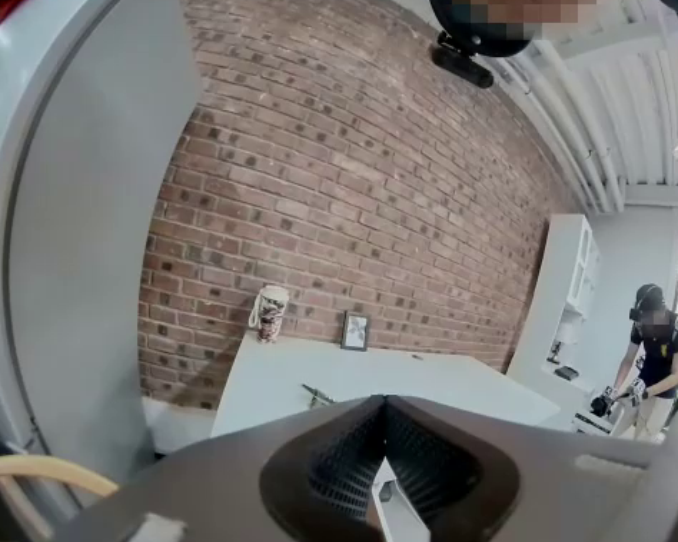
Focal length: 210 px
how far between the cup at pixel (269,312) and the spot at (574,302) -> About 1880 millimeters.
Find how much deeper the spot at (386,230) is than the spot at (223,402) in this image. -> About 485 millimeters.
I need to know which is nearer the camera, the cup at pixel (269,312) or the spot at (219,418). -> The spot at (219,418).
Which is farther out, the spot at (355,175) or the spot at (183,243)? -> The spot at (355,175).
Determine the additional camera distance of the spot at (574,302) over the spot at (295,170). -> About 238 millimeters.
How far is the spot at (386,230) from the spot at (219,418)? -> About 790 millimeters.
